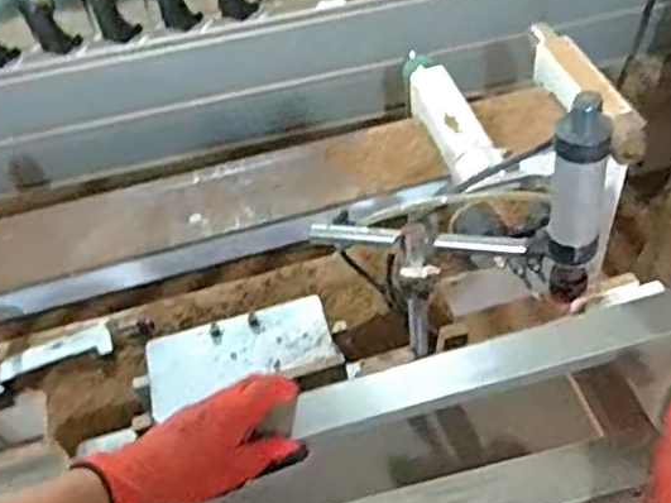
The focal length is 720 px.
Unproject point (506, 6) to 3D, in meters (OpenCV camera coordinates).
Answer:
(0.347, -0.498, 1.462)

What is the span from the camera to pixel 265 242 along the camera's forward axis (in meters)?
1.009

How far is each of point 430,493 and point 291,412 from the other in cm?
14.2

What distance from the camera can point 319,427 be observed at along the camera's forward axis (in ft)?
2.006

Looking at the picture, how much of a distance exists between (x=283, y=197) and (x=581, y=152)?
19.72 inches

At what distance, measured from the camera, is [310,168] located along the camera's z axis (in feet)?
3.494

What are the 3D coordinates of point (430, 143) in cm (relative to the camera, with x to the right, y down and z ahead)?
(14.0, -15.9, 106.0)

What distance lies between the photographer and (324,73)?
151.6cm

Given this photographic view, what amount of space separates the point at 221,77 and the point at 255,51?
91mm

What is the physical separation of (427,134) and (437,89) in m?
0.068

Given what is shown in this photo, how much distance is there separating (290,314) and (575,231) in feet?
1.313

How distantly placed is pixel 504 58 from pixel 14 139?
1.011 meters

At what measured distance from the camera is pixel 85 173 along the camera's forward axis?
1546 mm

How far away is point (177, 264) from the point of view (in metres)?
1.032

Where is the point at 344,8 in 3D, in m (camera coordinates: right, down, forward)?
(0.018, -0.472, 1.410)

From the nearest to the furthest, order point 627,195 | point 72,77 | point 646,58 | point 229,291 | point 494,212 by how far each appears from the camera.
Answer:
point 494,212 → point 229,291 → point 72,77 → point 646,58 → point 627,195

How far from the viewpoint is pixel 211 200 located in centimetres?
101.3

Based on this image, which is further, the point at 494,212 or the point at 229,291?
the point at 229,291

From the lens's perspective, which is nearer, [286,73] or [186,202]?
[186,202]

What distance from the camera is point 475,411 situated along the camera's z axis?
74.4 cm

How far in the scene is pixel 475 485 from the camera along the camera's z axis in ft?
1.834

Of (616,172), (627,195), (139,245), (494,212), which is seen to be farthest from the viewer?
(627,195)

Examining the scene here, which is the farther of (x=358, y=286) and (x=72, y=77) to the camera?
(x=72, y=77)
